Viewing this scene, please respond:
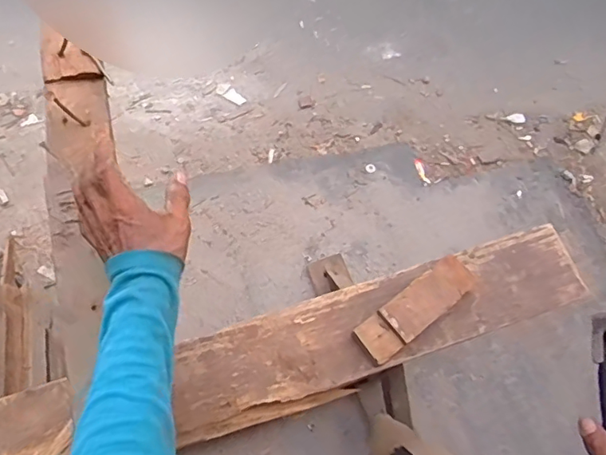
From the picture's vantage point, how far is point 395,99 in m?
1.855

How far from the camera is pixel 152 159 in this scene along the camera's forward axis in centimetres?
165.6

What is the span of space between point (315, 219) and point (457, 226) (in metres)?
0.456

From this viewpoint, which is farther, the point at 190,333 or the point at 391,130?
the point at 391,130

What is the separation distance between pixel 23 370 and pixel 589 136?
1.926 meters

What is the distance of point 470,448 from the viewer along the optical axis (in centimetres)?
139.3

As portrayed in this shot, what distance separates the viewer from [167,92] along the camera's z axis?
1.819 meters

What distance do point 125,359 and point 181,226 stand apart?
14.3 cm

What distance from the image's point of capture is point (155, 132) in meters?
1.718

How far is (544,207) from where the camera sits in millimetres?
1714

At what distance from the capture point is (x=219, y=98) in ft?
5.981

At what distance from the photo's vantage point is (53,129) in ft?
2.235

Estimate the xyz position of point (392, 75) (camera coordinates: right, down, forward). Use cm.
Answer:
(33.2, -56.3, 192.3)

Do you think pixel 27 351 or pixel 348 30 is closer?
pixel 27 351

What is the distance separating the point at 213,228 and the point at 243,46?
0.841 metres

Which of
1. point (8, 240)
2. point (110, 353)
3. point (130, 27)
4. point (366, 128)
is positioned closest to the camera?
point (110, 353)

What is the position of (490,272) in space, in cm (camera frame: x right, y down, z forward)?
(29.0, 6.9, 80.0)

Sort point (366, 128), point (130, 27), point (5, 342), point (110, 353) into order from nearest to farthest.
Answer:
point (110, 353) → point (5, 342) → point (366, 128) → point (130, 27)

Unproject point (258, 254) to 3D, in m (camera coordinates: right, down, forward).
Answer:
(-0.133, 0.081, 1.565)

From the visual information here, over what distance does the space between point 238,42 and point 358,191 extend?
0.837 meters

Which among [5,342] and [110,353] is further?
[5,342]

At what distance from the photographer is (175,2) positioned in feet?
6.616

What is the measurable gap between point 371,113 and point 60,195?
1371 millimetres
